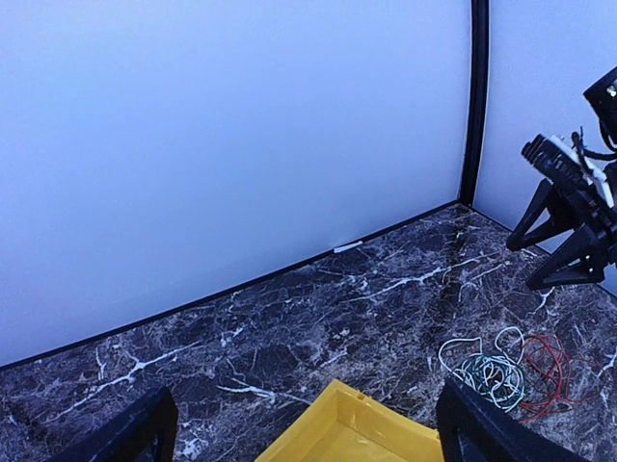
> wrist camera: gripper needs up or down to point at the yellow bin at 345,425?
Down.
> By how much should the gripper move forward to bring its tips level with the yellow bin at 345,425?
About 15.3 cm.
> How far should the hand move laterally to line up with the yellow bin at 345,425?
Right by 4.8 cm.
